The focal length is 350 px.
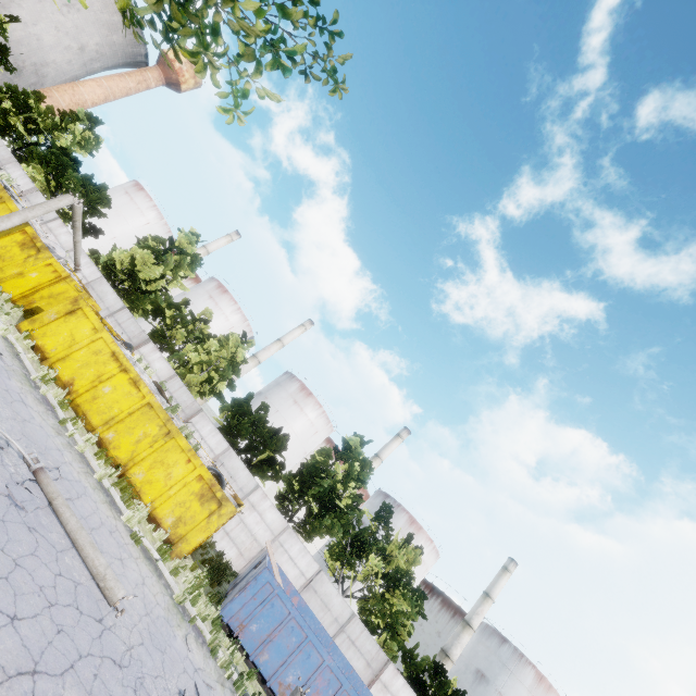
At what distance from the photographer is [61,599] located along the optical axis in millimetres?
6504

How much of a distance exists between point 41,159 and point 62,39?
85183 millimetres

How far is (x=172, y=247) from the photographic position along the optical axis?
27.0 metres

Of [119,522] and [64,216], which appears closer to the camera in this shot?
[119,522]

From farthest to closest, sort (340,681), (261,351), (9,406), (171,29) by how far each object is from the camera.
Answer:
1. (261,351)
2. (340,681)
3. (9,406)
4. (171,29)

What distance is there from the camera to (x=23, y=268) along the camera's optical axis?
15344mm

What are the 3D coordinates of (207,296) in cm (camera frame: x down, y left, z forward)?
(-835, 2276, 5625)

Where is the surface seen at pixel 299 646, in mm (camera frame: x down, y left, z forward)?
(10823, 1755, 12617)

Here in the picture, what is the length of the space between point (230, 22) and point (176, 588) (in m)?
13.9

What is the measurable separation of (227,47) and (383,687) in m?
25.7

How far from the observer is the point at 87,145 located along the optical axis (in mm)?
31328

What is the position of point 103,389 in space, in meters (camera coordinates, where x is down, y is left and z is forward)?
(1.71, 9.98, 14.23)

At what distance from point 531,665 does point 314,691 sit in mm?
52709

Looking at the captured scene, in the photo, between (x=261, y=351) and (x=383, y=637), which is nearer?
(x=383, y=637)

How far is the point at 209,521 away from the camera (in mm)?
13219

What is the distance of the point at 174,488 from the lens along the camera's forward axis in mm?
13391

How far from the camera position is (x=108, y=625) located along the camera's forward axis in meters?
7.18

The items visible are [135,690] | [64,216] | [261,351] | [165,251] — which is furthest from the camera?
[261,351]

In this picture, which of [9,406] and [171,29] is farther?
[9,406]

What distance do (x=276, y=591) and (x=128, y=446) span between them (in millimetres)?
7953

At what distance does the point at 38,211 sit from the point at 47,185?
18560 mm

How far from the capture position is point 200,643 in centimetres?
1030

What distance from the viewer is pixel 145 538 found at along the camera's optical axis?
11.4m
